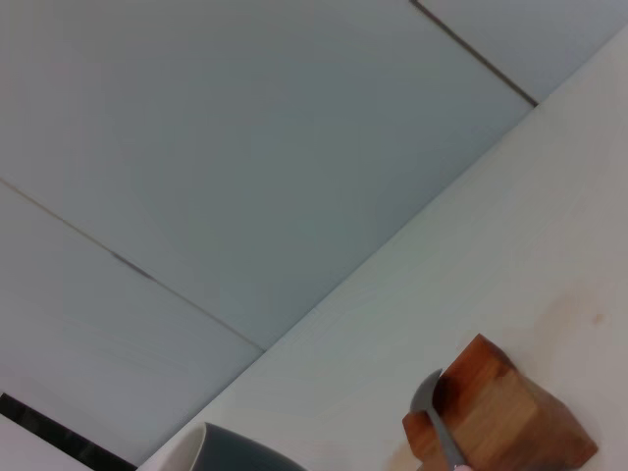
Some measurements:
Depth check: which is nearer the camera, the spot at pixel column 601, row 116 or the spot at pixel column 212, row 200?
spot at pixel column 601, row 116
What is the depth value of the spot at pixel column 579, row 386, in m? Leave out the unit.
0.233
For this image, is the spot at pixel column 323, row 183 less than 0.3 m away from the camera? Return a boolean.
false
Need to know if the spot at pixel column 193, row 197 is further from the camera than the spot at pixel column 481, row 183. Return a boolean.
true
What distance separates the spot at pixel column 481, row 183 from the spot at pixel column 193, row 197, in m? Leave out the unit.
0.278
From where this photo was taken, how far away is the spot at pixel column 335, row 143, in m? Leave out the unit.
0.516
